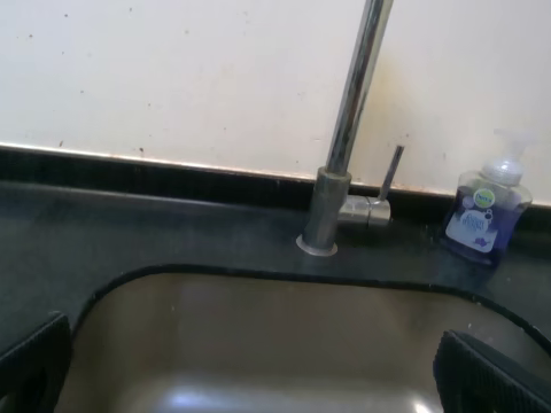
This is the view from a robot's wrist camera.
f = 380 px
Query: In this picture, the tap at <347, 127> is left of the gripper or right?
Result: Right.
Query: What's the horizontal offset of the soap bottle at <484, 212> from the tool tip in this view?
Result: 0.260 metres right.
